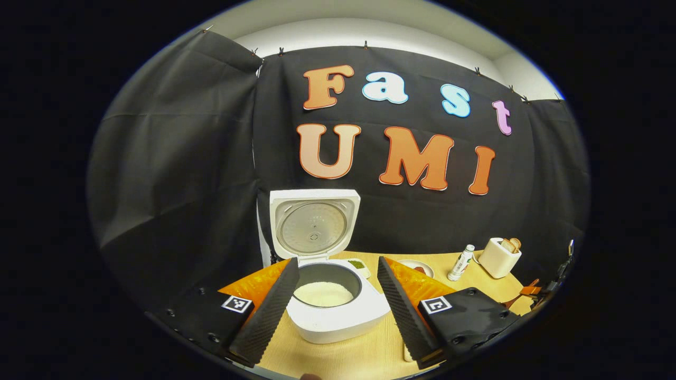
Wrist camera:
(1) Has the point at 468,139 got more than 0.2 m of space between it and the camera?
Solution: yes
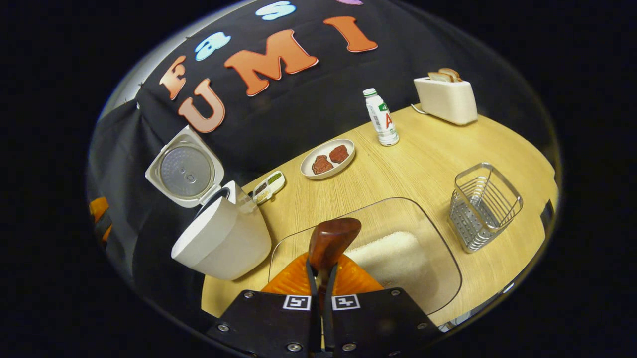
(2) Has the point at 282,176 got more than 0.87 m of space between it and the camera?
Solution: no
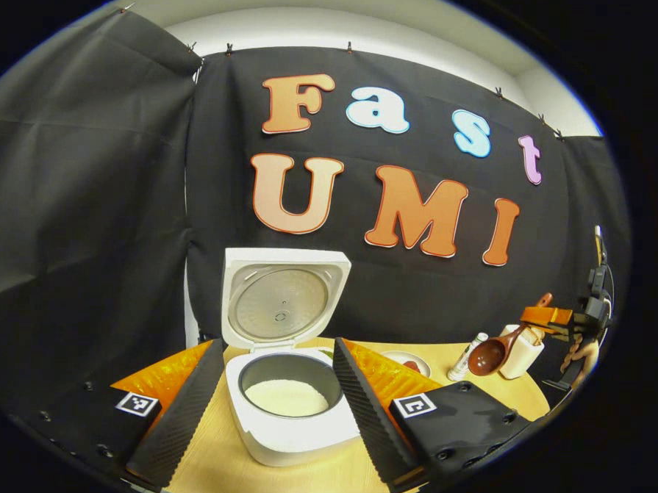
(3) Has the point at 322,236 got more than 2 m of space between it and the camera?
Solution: no
